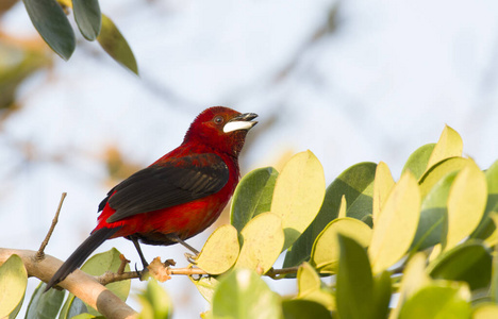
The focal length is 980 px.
Question: Can the hand, opened 29mm, get around the bird at pixel (172, 189)? (yes/no)
Answer: No.

Question: The bird at pixel (172, 189) length, in millimeters?
Answer: About 165mm.

